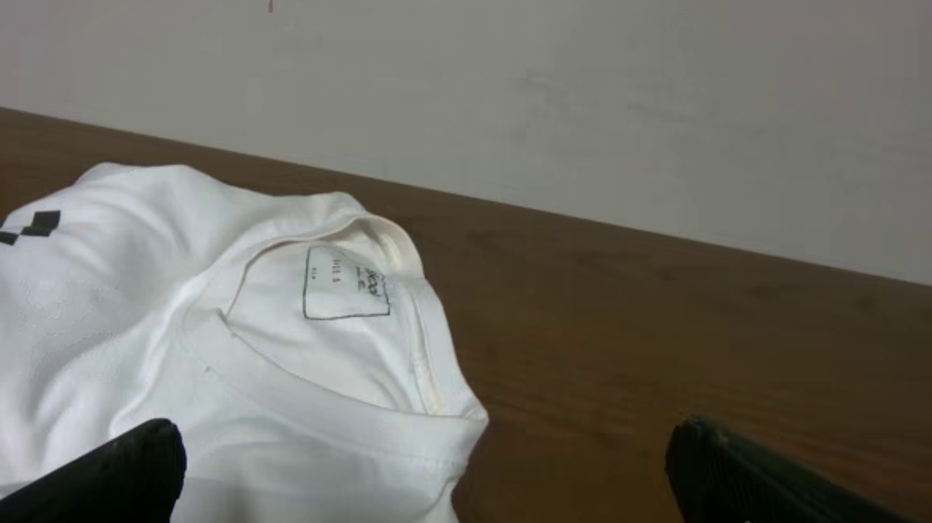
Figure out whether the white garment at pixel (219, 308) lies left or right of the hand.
left
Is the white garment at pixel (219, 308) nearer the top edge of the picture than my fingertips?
yes
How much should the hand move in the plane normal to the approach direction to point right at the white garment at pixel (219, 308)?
0.091 m to the left; 0.045 m down
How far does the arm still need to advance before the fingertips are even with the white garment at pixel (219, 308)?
0.122 m
